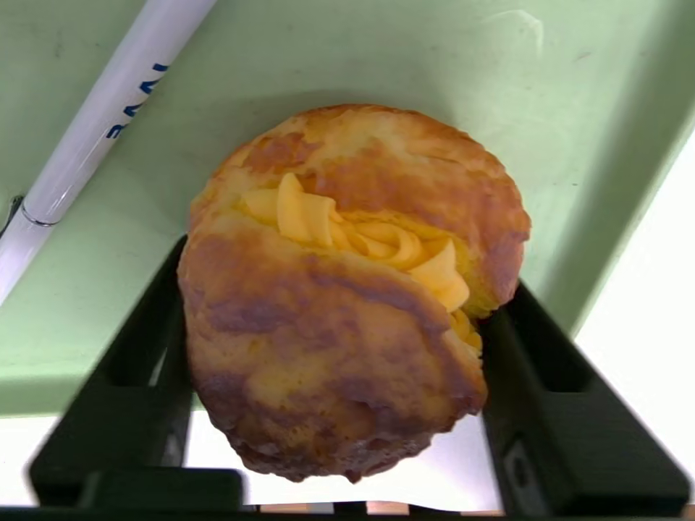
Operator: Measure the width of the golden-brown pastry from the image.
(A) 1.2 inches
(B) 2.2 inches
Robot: B
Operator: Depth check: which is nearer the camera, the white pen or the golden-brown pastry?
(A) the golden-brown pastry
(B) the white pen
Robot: A
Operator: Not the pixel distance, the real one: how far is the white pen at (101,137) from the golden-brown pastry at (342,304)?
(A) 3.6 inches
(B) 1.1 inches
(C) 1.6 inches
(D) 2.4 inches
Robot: D
